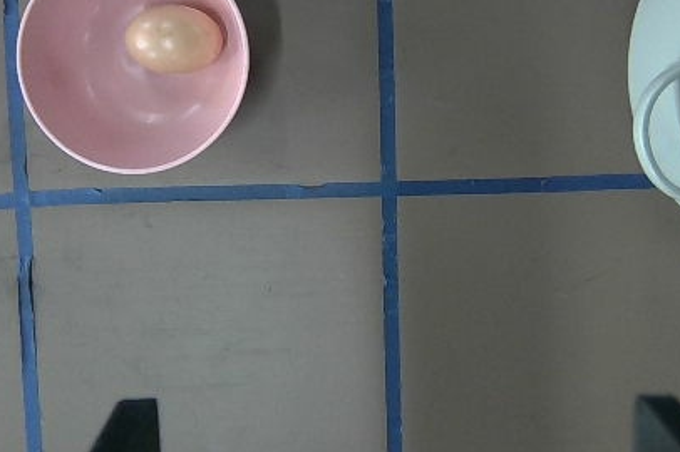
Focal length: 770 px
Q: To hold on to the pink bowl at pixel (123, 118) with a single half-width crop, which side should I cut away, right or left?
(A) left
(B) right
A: B
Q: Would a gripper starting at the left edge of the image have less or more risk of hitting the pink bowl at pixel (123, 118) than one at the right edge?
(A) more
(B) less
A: A
